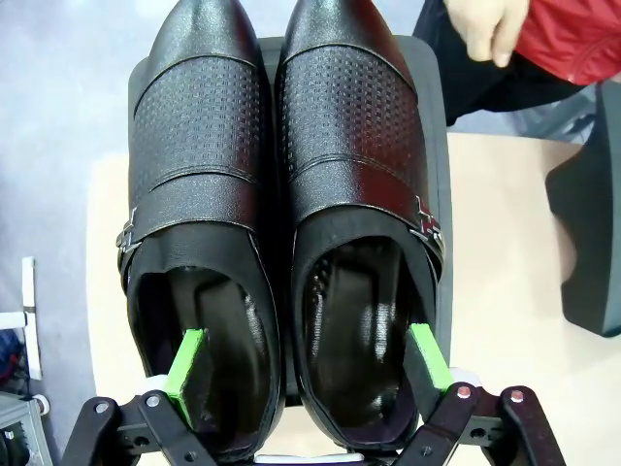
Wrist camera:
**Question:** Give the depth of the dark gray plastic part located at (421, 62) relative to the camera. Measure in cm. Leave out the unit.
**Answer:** 21.3

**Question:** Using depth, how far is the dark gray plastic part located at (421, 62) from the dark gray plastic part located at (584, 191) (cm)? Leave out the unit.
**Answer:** 21.5

